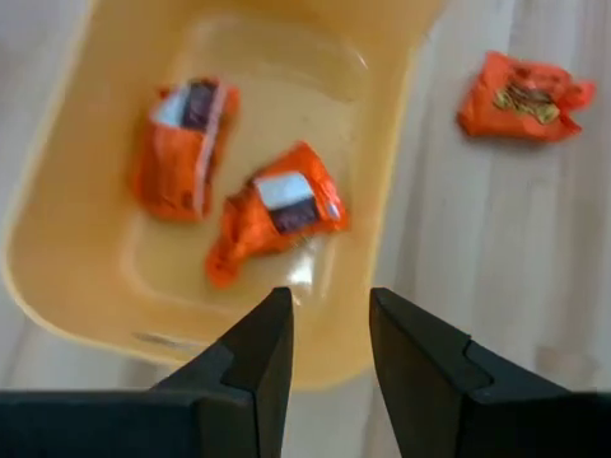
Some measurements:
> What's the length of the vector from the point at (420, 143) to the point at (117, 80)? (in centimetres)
17
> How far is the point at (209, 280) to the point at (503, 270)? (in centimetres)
17
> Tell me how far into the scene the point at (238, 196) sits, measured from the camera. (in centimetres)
22
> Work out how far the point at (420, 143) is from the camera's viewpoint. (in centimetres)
25
